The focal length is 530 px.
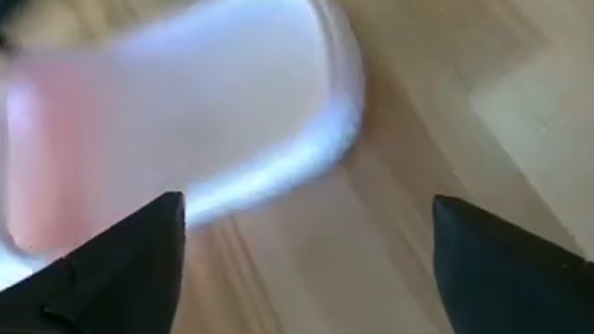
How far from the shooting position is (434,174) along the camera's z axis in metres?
0.186

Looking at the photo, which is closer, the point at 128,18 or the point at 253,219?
the point at 253,219

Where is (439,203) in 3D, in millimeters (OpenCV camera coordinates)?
(28, 7, 106)

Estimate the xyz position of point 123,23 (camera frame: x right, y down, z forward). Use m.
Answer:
(-0.089, -0.074, 0.261)

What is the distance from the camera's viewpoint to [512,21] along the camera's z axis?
0.585 ft

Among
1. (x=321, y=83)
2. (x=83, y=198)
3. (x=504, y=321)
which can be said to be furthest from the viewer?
(x=83, y=198)

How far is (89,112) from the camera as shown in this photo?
248 millimetres

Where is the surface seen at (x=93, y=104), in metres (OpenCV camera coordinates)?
(-0.099, -0.030, 0.248)

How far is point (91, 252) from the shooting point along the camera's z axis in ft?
0.245

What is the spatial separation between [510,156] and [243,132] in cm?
10.3

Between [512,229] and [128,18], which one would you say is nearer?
[512,229]

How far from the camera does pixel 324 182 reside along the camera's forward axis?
0.204m

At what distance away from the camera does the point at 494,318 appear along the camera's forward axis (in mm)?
85

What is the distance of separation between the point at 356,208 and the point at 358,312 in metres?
0.037

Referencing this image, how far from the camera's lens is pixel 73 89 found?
24.4 centimetres

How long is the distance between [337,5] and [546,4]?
0.075 metres

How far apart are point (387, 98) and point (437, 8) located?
0.121ft

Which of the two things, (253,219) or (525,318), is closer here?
(525,318)

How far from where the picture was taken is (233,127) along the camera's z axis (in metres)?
0.221

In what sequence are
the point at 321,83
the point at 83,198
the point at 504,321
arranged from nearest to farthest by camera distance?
the point at 504,321, the point at 321,83, the point at 83,198

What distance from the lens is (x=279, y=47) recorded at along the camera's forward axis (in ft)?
0.698

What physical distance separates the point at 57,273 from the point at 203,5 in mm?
184

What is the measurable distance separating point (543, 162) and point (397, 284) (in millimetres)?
63
